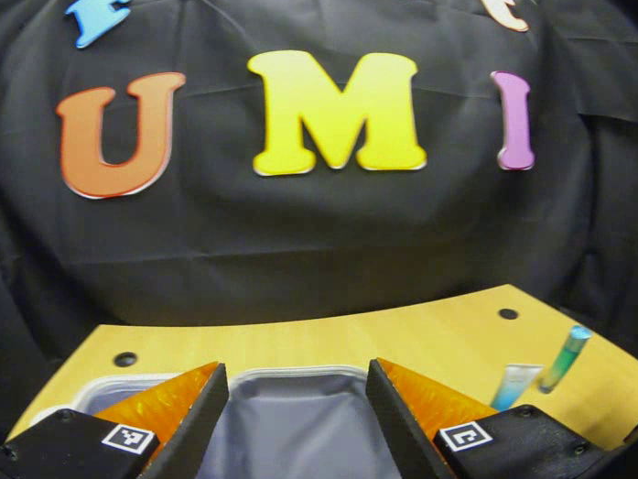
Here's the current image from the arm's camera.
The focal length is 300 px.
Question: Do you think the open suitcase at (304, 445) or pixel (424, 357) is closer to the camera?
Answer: The open suitcase at (304, 445).

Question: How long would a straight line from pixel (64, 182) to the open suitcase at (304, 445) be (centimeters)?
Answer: ~70.1 centimetres.

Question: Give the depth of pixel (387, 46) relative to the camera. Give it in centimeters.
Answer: ~50.0 centimetres.

